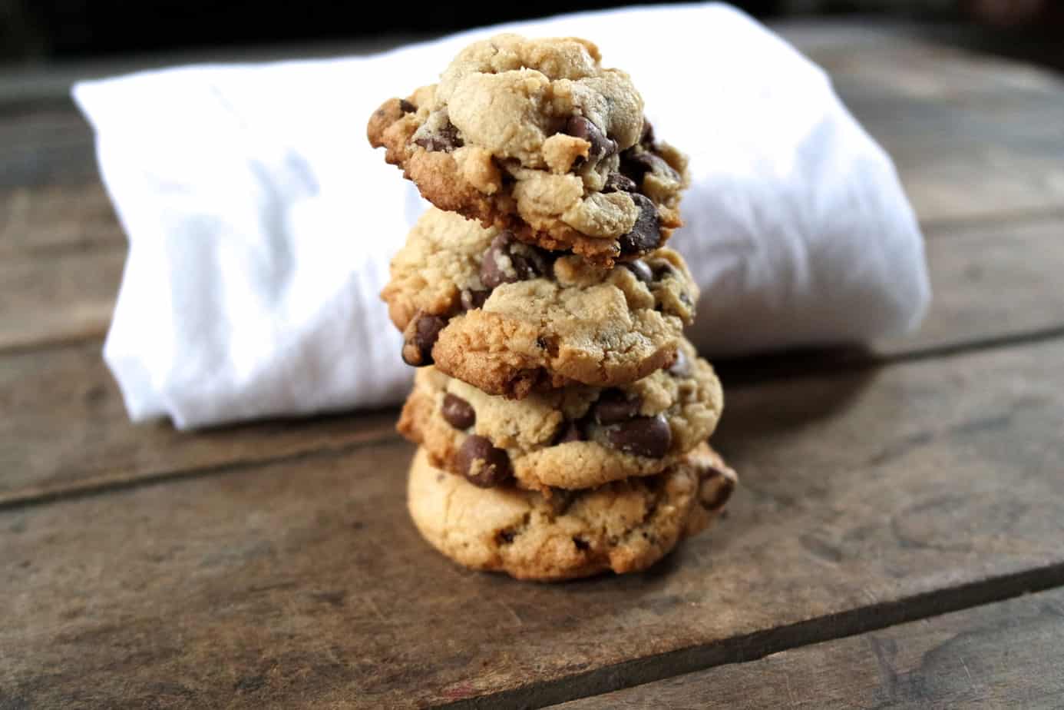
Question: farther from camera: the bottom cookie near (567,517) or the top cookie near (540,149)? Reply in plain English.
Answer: The more distant is the bottom cookie.

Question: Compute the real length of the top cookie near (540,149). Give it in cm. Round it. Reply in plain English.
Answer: I make the top cookie near (540,149) about 5 centimeters.

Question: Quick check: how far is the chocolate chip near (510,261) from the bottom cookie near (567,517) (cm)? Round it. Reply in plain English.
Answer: approx 5 centimeters

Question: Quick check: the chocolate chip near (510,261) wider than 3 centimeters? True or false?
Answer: false

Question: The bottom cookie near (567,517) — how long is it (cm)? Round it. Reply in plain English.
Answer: My estimate is 6 centimeters.

